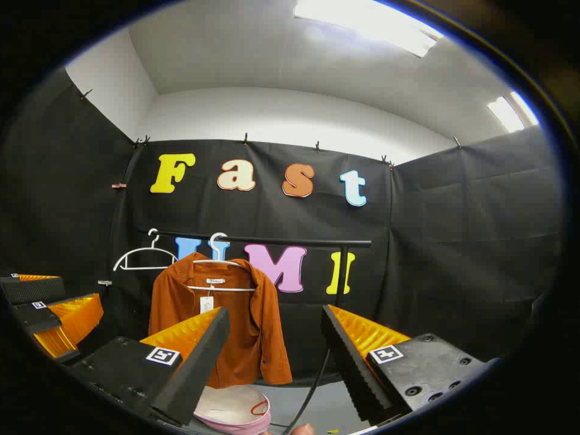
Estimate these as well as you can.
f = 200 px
Seen from the camera, the spot at (307, 320) lies at a depth of 99.5 centimetres.
The camera is separated from the spot at (344, 98) by 192.2 centimetres.
Between the spot at (266, 246) and the spot at (225, 266), the greater distance from the camera belongs to the spot at (266, 246).
In this image, the depth of the spot at (384, 269) is roughly 109.7 centimetres.
The distance separating the spot at (266, 246) and the spot at (384, 269) is roughly 76.6 centimetres.
In camera coordinates, the spot at (211, 209) has a depth of 106.4 centimetres.
